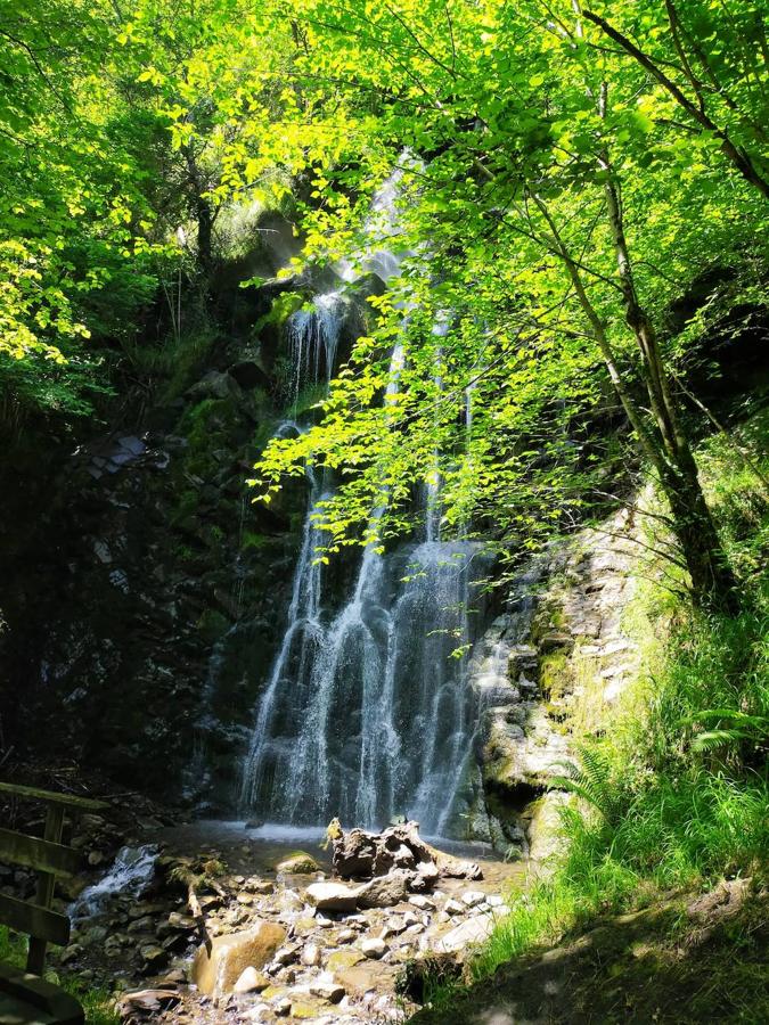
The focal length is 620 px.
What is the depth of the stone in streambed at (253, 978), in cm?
509.4
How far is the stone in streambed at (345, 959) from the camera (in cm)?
531.2
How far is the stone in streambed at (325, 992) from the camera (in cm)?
484.0
